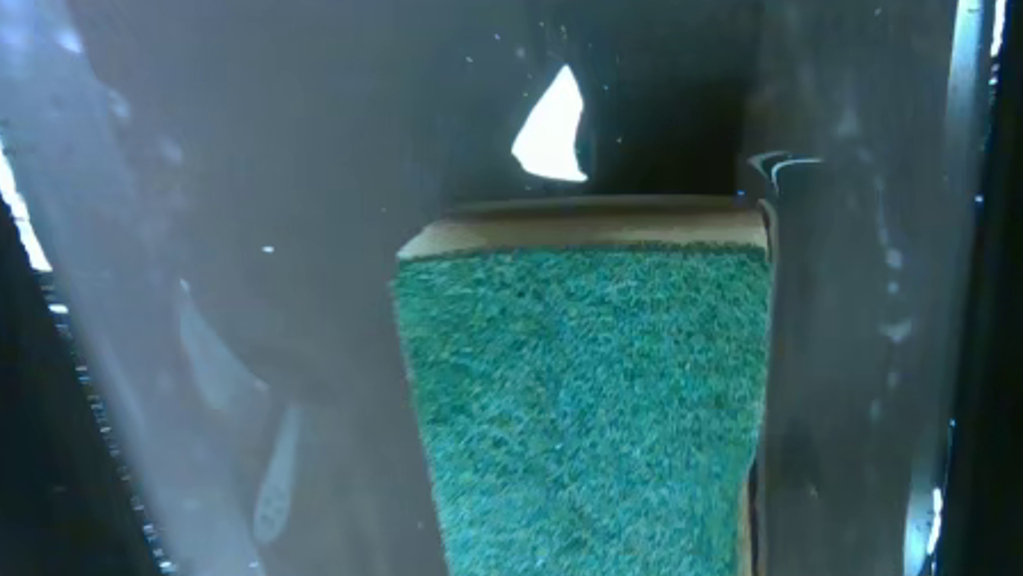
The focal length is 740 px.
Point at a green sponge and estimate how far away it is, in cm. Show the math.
Location: (585, 348)
Edge pixels: (432, 480), (745, 480)
Size in the image = 745 − 432 = 313 px
Physical size ≈ 5.0 cm
Distance from the camera = focal length × physical size ÷ size in the image = 740 × 5.0 ÷ 313 = 11.8 cm
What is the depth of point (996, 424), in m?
0.129
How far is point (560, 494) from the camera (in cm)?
12.4
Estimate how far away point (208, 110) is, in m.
0.127
